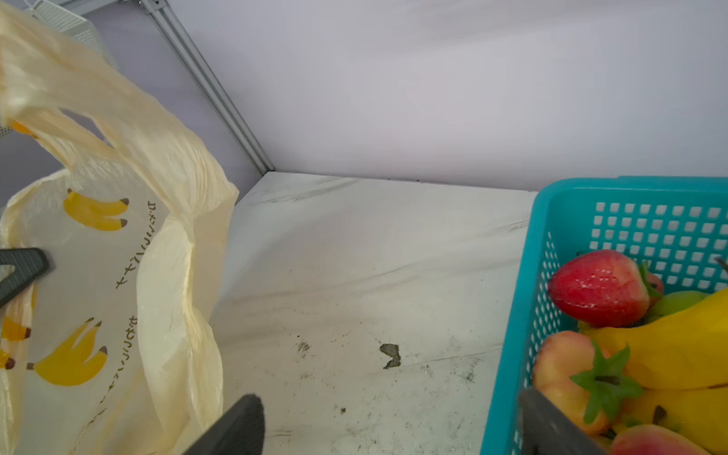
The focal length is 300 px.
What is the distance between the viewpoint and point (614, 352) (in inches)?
7.52

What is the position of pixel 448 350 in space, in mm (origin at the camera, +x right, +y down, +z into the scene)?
(92, 124, 318)

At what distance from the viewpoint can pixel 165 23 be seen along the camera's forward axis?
0.61m

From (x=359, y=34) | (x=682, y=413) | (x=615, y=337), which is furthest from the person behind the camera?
(x=359, y=34)

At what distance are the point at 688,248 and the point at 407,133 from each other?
365 mm

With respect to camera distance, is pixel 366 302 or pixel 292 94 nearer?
pixel 366 302

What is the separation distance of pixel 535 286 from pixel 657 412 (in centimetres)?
9.3

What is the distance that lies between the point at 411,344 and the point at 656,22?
1.226 feet

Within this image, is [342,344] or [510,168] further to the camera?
[510,168]

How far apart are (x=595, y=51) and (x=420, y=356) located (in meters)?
0.35

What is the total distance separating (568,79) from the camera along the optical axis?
323 mm

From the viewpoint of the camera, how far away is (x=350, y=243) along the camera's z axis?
0.49 m

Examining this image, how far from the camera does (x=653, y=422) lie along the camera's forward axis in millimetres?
164

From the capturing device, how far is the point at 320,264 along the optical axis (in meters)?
0.49

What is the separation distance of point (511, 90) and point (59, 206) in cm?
44.9

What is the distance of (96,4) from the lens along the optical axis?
53.7 cm

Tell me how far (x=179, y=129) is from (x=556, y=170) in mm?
428

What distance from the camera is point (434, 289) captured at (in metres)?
0.38

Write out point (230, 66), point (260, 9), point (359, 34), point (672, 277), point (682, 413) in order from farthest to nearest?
1. point (230, 66)
2. point (260, 9)
3. point (359, 34)
4. point (672, 277)
5. point (682, 413)

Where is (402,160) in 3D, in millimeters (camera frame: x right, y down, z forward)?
(71, -111, 542)

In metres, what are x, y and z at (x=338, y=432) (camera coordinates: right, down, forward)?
(-0.026, 0.198, 0.311)

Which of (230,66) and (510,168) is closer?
(510,168)

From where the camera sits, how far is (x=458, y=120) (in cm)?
43.0
